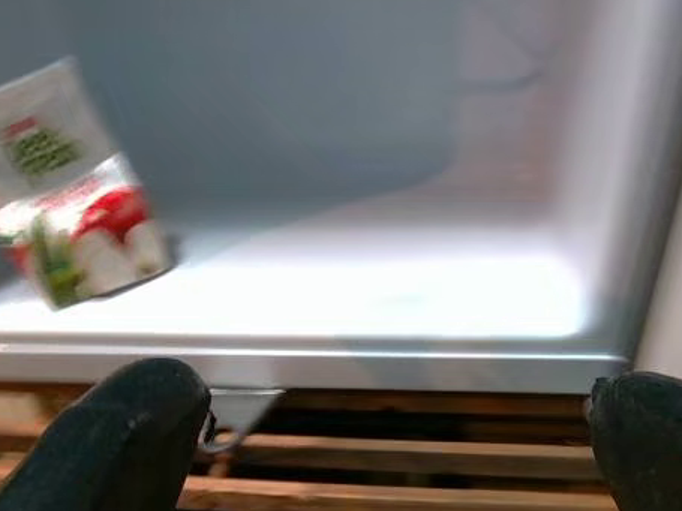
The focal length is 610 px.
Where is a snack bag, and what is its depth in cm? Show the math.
Pixel: (62, 201)
Endpoints: (9, 84), (101, 294)
Apparent span = sqrt((101 - 9)**2 + (294 - 84)**2) = 229 px
Physical span ~ 11.4 cm
Depth = focal length * physical span / apparent span = 610 * 11.4 / 229 = 30.4 cm
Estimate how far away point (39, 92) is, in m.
0.301
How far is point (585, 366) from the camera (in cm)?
28.2
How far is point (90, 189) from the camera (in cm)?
32.4
